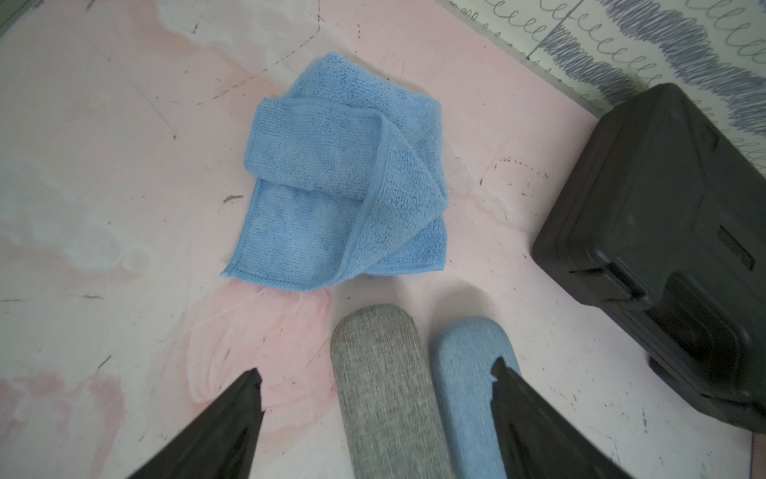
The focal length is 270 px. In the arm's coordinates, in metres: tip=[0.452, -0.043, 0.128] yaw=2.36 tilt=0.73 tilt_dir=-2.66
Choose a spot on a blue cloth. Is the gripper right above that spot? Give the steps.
Blue cloth: pixel (344, 152)
Going straight down, the gripper lands at: (347, 347)
Gap right in the image ~ -0.006 m
Gap up in the image ~ 0.120 m
Image right, in the arm's axes = (cos(yaw), sin(yaw)) = (cos(2.36), sin(2.36)) = (-0.710, 0.704)
Image up, in the arm's axes = (-sin(yaw), cos(yaw)) = (-0.704, -0.710)
Move = gap right * image right + gap up * image up = -0.006 * (-0.710, 0.704) + 0.120 * (-0.704, -0.710) = (-0.080, -0.089) m
New position = tip + move = (0.452, -0.043) + (-0.080, -0.089) = (0.372, -0.132) m
Length of the move = sqrt((-0.080)**2 + (-0.089)**2) = 0.120 m
Lined up (within 0.02 m)? 0.120 >= 0.02, so no
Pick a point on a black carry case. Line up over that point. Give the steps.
Black carry case: pixel (650, 243)
Going straight down, the gripper lands at: (347, 347)
Gap right in the image ~ 0.216 m
Gap up in the image ~ 0.064 m
Image right, in the arm's axes = (cos(yaw), sin(yaw)) = (cos(2.36), sin(2.36)) = (-0.710, 0.704)
Image up, in the arm's axes = (-sin(yaw), cos(yaw)) = (-0.704, -0.710)
Move = gap right * image right + gap up * image up = 0.216 * (-0.710, 0.704) + 0.064 * (-0.704, -0.710) = (-0.198, 0.107) m
New position = tip + move = (0.452, -0.043) + (-0.198, 0.107) = (0.254, 0.064) m
Length of the move = sqrt((-0.198)**2 + 0.107**2) = 0.225 m
Lined up before the move (within 0.02 m)? 0.225 >= 0.02, so no
